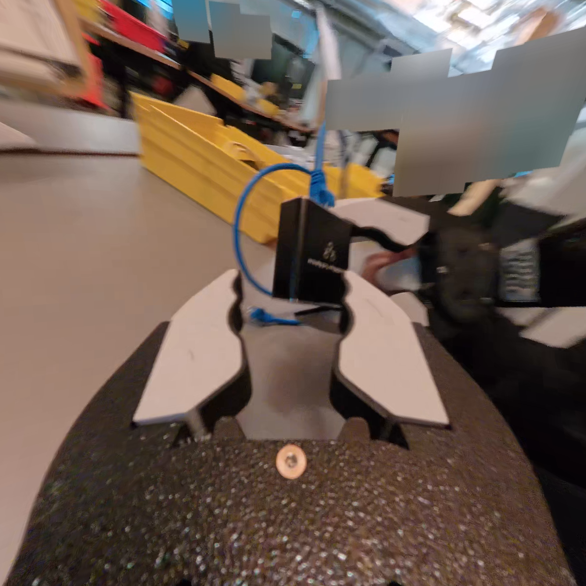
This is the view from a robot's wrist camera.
What's the z-distance of the surface at [30, 94] from the camera in m? Digits only.
Answer:
2.124
Is the surface at [393, 378] more distant from the camera than 0.095 meters? Answer yes or no.
Answer:
No.
Which is nearer to the camera, would you say: the surface at [570, 191] or the surface at [544, 447]?
Answer:
surface at [544, 447]
Estimate depth: the surface at [365, 224]. (in m) Digits only.
Answer:
0.168
Which is closer to where the photo was taken from, the surface at [130, 34] or the surface at [185, 409]?
Answer:
surface at [185, 409]
Estimate, in the real 3D scene, the distance from the surface at [30, 94] to the surface at [365, 224]. (in m) Digits only.
Answer:
3.460
Give me the direct distance from the surface at [393, 378] to the surface at [570, 191]. (in m) Digits only.
Answer:
4.369
